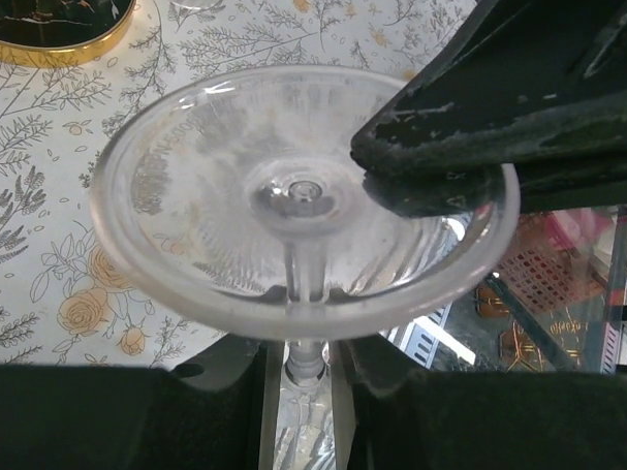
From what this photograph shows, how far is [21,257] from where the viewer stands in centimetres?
25.8

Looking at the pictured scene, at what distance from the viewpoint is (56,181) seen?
10.89 inches

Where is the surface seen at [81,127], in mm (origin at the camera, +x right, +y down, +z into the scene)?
(-169, -78, 291)

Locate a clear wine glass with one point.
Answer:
(216, 186)

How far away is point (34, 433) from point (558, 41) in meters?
0.096

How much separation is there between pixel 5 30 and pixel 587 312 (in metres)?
0.995

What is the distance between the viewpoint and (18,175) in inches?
10.45

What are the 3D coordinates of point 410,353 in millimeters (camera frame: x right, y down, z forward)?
(101, 124, 416)

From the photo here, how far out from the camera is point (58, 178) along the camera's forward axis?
0.910 ft

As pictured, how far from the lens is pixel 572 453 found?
0.099 ft

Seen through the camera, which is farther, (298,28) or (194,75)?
(298,28)

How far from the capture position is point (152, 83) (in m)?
0.325

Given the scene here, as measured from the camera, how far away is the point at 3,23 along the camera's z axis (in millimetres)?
261

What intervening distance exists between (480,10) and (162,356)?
0.289m

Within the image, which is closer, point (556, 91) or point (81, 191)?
point (556, 91)

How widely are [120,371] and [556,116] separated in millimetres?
70

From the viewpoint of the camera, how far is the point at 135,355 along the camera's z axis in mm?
283

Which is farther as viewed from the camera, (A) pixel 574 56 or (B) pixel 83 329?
(B) pixel 83 329
